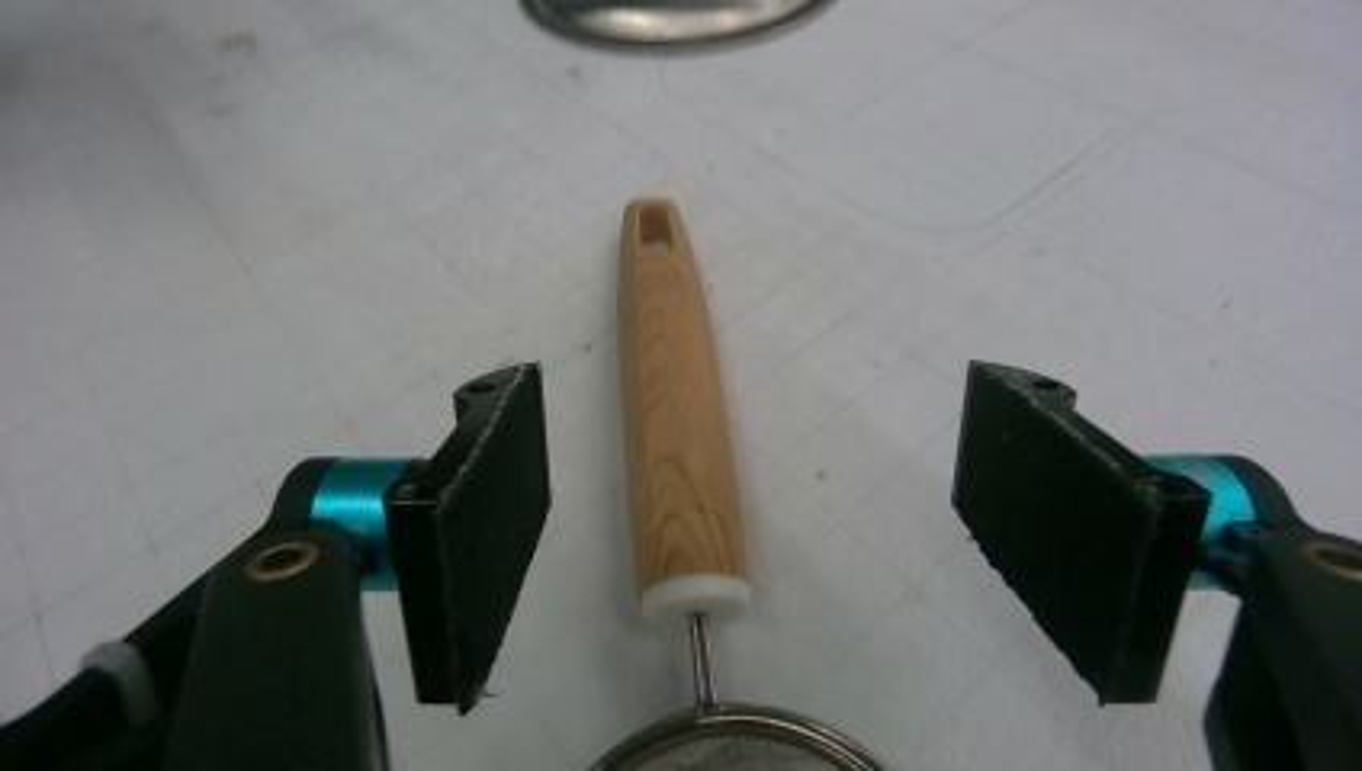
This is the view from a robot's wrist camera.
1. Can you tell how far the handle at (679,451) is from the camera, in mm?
140
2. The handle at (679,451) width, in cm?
2.1
